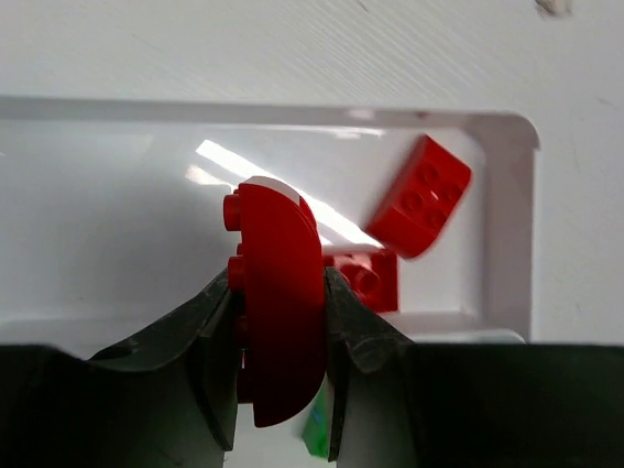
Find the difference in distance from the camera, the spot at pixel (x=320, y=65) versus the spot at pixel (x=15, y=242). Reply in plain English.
Something like 1.3 inches.
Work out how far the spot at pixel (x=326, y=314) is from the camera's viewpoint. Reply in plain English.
The depth is 4.0 inches.
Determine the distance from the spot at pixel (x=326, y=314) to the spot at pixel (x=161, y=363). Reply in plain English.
1.8 inches or so.
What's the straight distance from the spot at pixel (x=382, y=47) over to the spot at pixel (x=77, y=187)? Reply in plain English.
6.8 inches or so.
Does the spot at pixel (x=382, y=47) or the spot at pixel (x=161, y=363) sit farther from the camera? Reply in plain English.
Looks like the spot at pixel (x=382, y=47).
